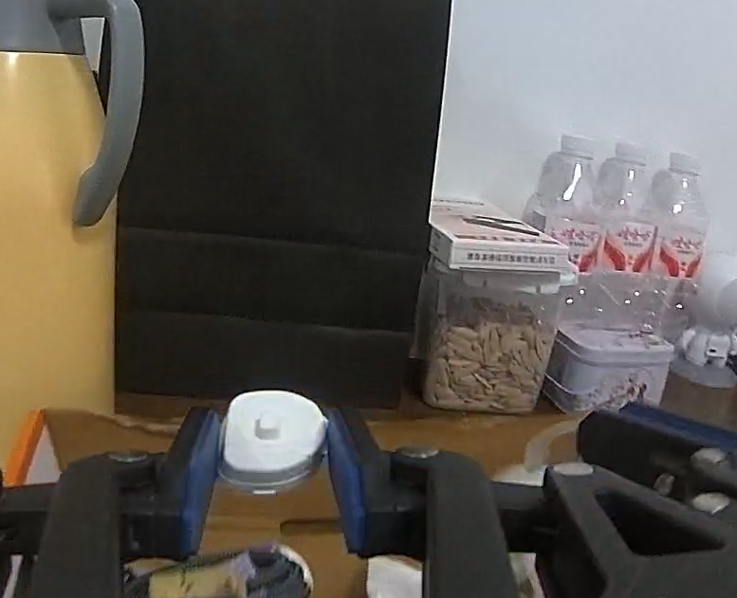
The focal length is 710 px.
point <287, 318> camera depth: 53.8 cm.
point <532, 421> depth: 41.0 cm.
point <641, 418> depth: 17.5 cm.
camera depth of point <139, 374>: 52.9 cm.
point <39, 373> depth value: 37.4 cm.
